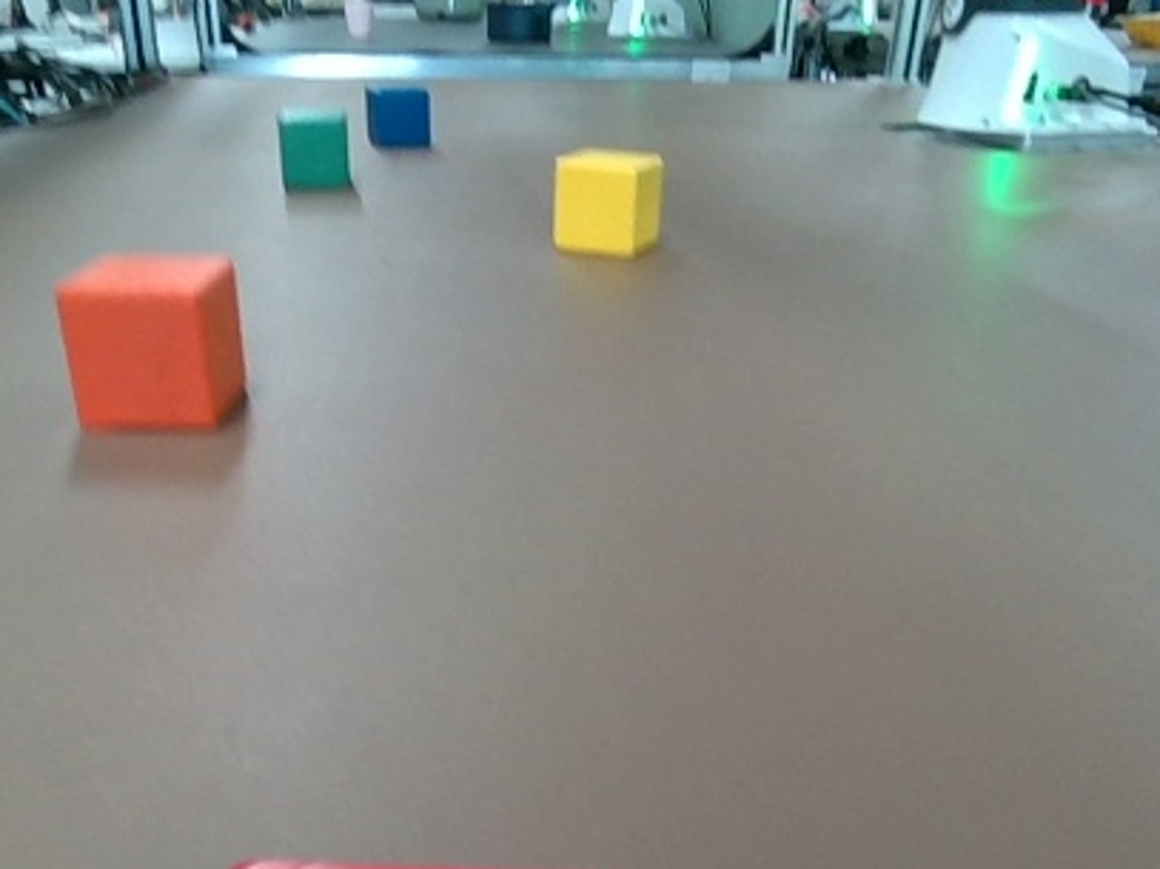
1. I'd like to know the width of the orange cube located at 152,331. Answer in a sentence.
Measured across, the orange cube located at 152,331 comes to 0.060 m.
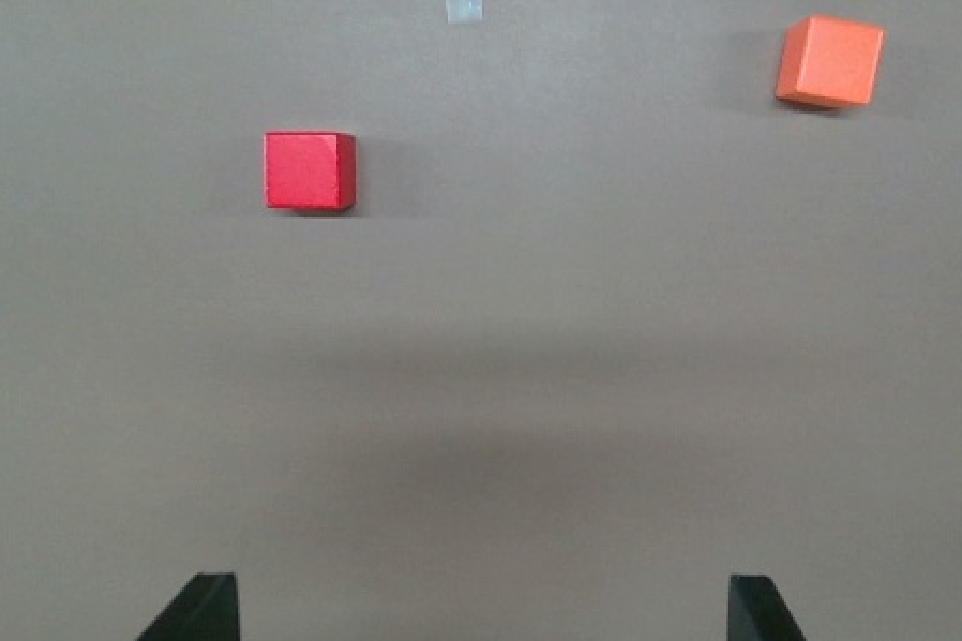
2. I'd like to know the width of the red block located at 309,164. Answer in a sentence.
Measured across, the red block located at 309,164 comes to 0.057 m.
